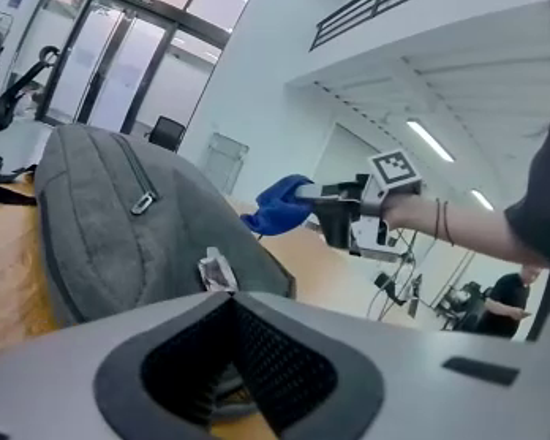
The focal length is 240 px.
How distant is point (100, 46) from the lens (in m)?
2.605

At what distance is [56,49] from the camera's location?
1.110m

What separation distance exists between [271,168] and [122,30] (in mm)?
3559

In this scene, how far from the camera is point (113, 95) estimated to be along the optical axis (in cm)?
301.1

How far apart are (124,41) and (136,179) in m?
4.436

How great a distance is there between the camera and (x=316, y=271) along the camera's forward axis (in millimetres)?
703

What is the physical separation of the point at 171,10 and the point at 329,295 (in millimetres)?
4539

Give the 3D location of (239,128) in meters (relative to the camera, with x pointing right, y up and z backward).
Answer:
(-0.548, 1.462, -3.627)

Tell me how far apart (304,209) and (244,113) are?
3610 mm

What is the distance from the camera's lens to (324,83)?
356.2 centimetres

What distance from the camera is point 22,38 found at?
1889 millimetres

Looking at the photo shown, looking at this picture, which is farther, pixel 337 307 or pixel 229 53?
pixel 229 53

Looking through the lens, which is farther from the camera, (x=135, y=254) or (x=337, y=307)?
(x=337, y=307)

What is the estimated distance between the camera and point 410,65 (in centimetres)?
220.4

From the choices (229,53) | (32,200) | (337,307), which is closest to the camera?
(32,200)

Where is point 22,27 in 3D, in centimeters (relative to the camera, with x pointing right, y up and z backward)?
(-411.3, 305.9, -175.0)

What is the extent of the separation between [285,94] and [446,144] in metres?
2.763

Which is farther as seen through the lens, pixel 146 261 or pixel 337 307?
pixel 337 307

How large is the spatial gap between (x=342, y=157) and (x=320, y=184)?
14.451ft

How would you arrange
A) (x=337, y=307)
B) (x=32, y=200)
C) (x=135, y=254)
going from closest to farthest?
(x=135, y=254), (x=32, y=200), (x=337, y=307)

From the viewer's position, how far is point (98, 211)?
175 mm

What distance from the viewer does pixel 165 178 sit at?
257mm

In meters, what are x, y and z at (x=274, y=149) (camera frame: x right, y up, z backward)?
(0.008, 1.183, -3.942)
